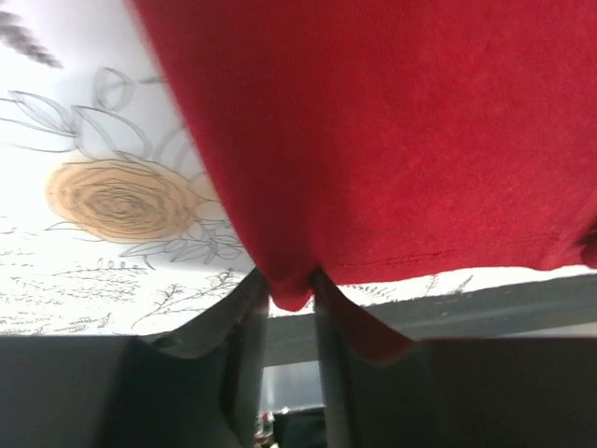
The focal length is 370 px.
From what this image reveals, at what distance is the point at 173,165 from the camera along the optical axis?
92 mm

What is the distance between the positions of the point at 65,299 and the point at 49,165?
0.09 metres

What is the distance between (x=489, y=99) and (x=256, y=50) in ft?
0.17

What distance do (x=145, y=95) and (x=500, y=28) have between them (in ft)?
0.23

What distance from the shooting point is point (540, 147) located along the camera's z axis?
0.306 ft

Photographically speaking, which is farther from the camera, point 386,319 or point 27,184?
point 386,319

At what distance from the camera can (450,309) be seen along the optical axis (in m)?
0.22

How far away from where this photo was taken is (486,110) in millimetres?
82

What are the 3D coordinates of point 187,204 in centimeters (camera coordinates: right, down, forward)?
(-3.0, -0.7, 10.7)

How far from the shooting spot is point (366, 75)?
0.07 m

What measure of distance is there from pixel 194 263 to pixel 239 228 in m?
0.03

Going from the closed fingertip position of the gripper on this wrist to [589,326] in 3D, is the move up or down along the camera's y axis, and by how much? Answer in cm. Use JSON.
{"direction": "down", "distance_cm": 6.7}

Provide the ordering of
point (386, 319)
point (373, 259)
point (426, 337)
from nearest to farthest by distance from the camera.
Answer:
point (373, 259) → point (386, 319) → point (426, 337)

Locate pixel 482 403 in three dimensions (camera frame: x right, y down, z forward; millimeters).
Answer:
(16, 15, 30)

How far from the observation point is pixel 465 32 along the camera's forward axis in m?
0.07

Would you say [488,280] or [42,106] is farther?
[488,280]

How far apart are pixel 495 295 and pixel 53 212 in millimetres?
219

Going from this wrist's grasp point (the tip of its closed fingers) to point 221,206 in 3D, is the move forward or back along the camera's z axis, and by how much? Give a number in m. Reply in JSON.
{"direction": "back", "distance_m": 0.040}

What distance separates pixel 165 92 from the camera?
0.07 m

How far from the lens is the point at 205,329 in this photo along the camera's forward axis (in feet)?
0.26

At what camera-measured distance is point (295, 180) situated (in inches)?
3.79

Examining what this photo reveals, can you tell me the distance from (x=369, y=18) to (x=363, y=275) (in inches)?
4.10

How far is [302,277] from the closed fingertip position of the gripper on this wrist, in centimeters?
0.8

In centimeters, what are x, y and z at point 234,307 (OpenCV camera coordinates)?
(-1.5, 2.1, 9.6)

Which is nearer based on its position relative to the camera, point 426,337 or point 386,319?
point 386,319

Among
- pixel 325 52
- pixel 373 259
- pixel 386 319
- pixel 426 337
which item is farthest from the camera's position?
pixel 426 337

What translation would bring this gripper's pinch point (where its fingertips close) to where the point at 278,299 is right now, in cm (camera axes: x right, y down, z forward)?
(-0.4, 1.3, 0.7)
